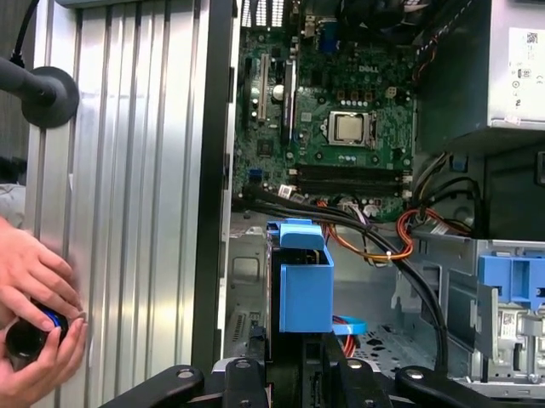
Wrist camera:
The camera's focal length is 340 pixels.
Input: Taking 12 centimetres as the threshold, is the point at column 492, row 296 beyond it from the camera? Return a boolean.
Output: True
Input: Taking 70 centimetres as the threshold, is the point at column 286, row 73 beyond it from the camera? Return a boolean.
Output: False
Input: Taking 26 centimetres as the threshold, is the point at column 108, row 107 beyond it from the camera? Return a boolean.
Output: True
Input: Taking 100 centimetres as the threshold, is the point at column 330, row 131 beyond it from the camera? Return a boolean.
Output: False
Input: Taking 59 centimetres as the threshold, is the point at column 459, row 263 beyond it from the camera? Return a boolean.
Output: False
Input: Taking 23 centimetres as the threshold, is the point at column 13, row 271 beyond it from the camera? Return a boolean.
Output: True
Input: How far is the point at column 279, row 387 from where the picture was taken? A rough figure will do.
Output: 13 centimetres
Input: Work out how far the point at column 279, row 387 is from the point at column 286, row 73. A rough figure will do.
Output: 33 centimetres
